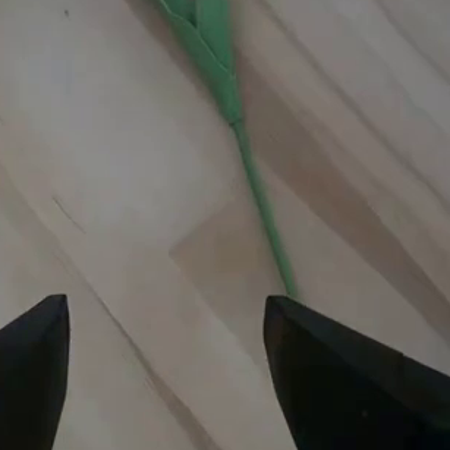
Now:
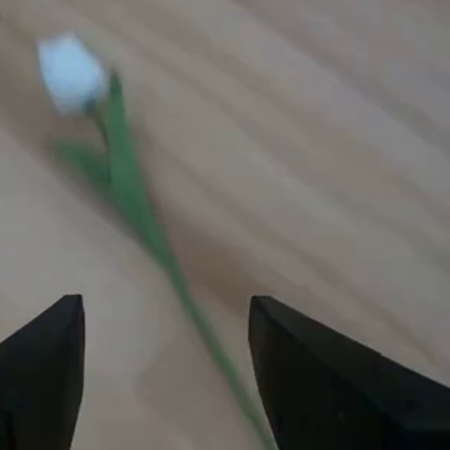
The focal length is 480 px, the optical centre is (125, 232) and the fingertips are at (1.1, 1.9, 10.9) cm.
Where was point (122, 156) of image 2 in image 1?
out of view
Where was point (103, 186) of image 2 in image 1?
[183, 29]
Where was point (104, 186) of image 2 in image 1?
[184, 29]
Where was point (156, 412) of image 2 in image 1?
[189, 283]
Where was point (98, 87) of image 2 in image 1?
out of view
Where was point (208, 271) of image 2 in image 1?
[280, 145]
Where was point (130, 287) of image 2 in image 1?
[189, 147]
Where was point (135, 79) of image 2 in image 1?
out of view
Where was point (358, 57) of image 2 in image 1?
out of view
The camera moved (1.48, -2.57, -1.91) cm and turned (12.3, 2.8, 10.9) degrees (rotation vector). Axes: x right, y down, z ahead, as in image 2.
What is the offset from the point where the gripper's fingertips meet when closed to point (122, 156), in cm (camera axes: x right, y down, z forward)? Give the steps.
Match in image 1: out of view, so can't triangulate
Depth ≈ 27.3 cm
Right of the camera = (x - centre x) × depth / focal length = (122 - 125) × 27.3 / 480 = -0.2 cm
Down from the camera = (y - centre y) × depth / focal length = (156 - 232) × 27.3 / 480 = -4.3 cm
From the fingertips = (right, down, depth) - fingertips = (-0.2, -4.3, 27.3) - (1.1, 1.9, 10.9) = (-1.3, -6.2, 16.4) cm
Would closing now pinch that exact spot? no
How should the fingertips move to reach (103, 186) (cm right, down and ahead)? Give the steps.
Match in image 1: (183, 29)
Lens distortion: small
Corrected for the turn = (183, 29) rotated by (-12.3, -2.8, -10.9) degrees = (129, 137)
Shift in y = 137 - 186 = -49 px
Pixels from centre = 137 - 232 = -95 px
Depth = (focal length × move down - pixels from centre × move ahead) / shift = (480 × (-2.57) - (-95) × (-1.91)) / (-49) = (-1233.6 - 181.45) / (-49) = -1415.05 / (-49) = 28.9 cm
Right of the camera = (x - centre x) × depth / focal length = (103 - 125) × 28.9 / 480 = -1.3 cm
Down from the camera = (y - centre y) × depth / focal length = (186 - 232) × 28.9 / 480 = -2.8 cm
From the fingertips = (right, down, depth) - fingertips = (-1.3, -2.8, 28.9) - (1.1, 1.9, 10.9) = (-2.4, -4.7, 18.0) cm
Would closing now pinch that exact spot? no
